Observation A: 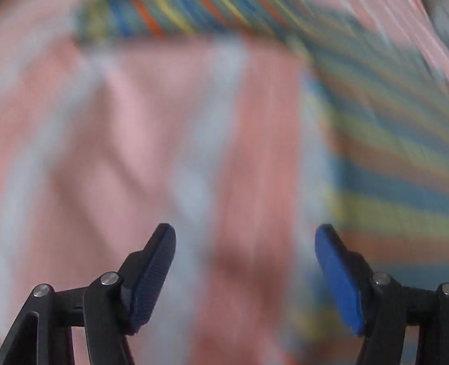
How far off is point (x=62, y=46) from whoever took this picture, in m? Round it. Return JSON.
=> {"estimate_m": 0.17}
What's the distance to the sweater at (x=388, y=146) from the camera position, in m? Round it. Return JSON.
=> {"estimate_m": 0.19}
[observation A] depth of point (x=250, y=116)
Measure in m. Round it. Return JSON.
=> {"estimate_m": 0.18}
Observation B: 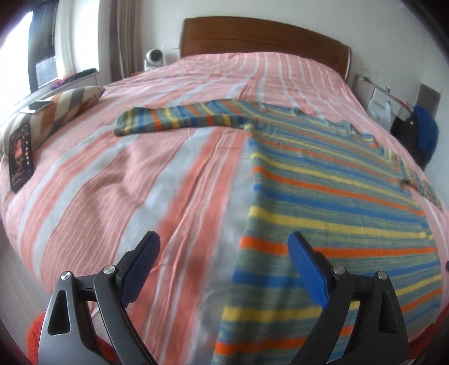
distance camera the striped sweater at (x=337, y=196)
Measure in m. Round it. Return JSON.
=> {"estimate_m": 0.17}
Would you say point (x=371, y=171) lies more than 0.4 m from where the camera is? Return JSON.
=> {"estimate": false}
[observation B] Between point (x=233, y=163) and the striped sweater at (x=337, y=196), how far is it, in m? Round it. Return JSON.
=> {"estimate_m": 0.13}
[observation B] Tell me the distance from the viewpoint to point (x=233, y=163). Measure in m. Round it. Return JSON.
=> {"estimate_m": 0.21}
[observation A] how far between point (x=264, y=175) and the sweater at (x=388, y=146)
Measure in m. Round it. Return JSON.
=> {"estimate_m": 0.13}
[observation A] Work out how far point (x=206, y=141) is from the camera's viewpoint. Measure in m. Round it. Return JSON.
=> {"estimate_m": 0.16}
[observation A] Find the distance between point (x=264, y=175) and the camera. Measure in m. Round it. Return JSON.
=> {"estimate_m": 0.16}
